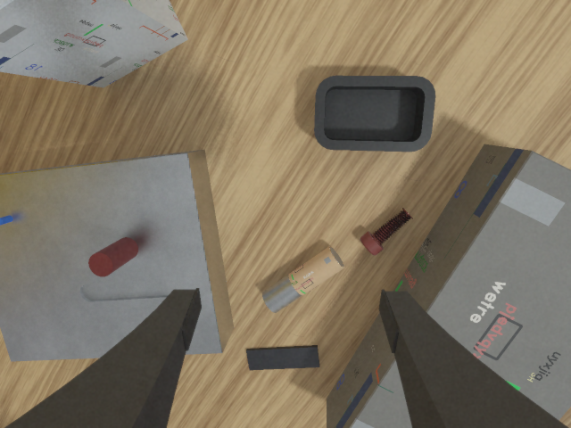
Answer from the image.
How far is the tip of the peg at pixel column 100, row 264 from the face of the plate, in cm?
3.6

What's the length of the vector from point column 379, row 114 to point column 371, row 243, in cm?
9.7

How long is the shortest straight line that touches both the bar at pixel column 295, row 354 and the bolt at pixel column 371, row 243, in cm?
10.0

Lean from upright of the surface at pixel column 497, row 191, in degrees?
0

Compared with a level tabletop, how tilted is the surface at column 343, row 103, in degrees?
0

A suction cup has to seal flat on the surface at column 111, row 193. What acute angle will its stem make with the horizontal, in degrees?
90

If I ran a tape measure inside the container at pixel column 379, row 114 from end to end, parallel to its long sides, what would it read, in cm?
6.5

